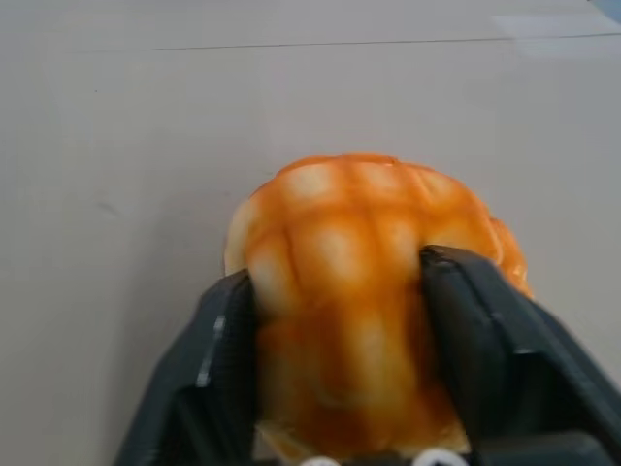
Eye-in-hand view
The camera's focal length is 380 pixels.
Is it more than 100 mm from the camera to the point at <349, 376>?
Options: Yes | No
No
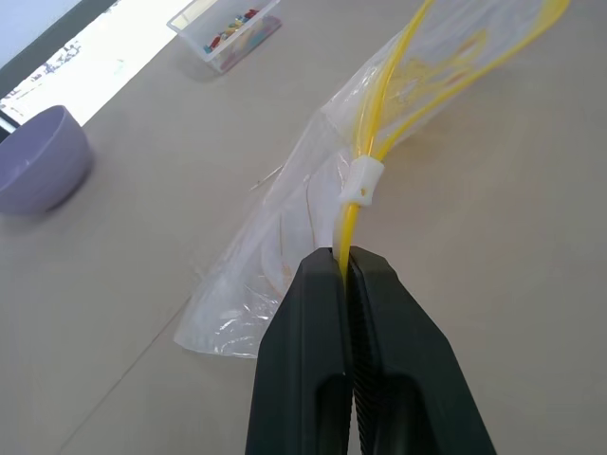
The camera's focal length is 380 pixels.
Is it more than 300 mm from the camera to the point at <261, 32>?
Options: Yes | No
Yes
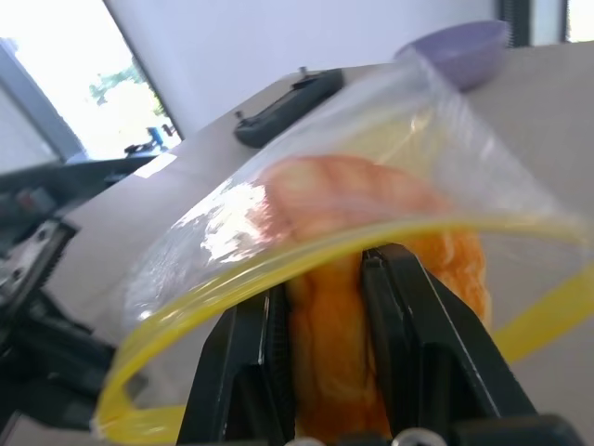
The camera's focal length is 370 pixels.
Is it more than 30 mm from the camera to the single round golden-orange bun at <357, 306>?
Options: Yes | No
Yes
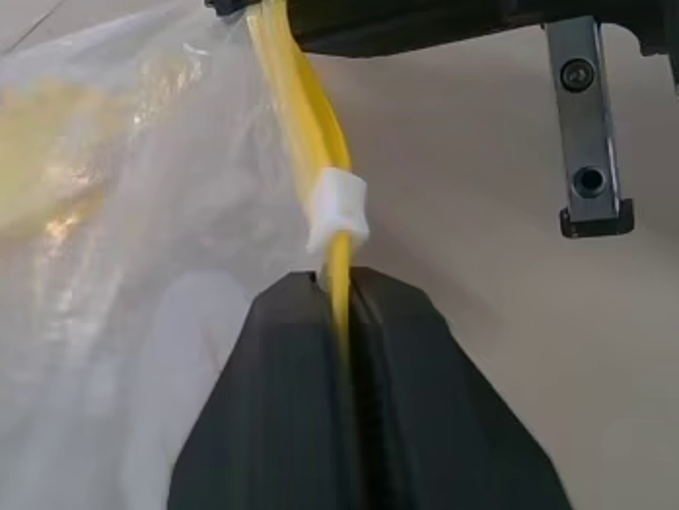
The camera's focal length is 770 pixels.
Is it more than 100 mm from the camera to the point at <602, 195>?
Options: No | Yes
Yes
